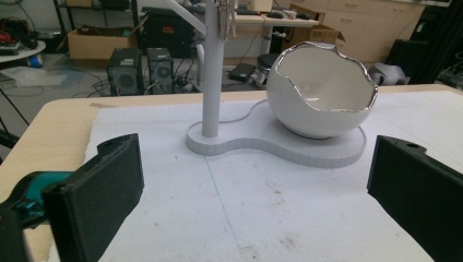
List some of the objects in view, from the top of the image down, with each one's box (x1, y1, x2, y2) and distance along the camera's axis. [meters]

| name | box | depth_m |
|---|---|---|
| white jewelry stand | [168, 0, 366, 168] | 0.320 |
| beige drawer cabinet | [293, 0, 425, 64] | 2.804 |
| cardboard box | [282, 3, 345, 51] | 2.118 |
| black storage bin | [142, 8, 194, 58] | 2.595 |
| cardboard box | [68, 28, 136, 60] | 2.113 |
| white ceramic bowl | [266, 41, 378, 139] | 0.359 |
| blue tape roll | [28, 55, 43, 68] | 2.155 |
| clear plastic bag | [0, 67, 67, 87] | 1.970 |

